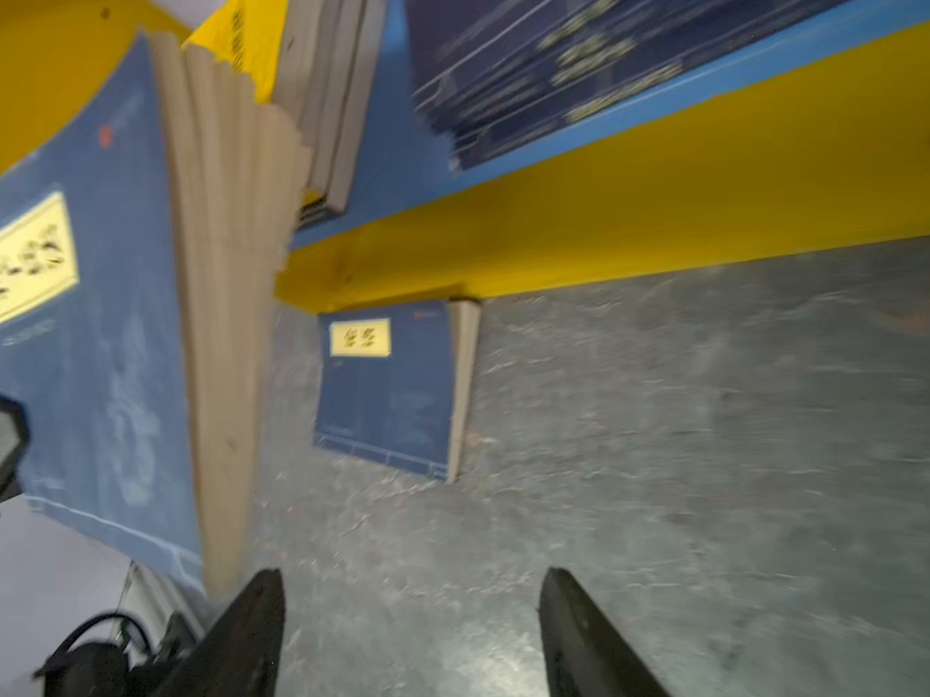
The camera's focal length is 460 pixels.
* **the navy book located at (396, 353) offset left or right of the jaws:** left by 1.1 centimetres
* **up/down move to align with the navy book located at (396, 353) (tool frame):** down by 10.0 centimetres
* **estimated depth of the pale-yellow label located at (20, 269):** 18.0 centimetres
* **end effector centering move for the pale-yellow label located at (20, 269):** left by 15.4 centimetres / up by 3.0 centimetres
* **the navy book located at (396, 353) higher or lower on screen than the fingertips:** higher
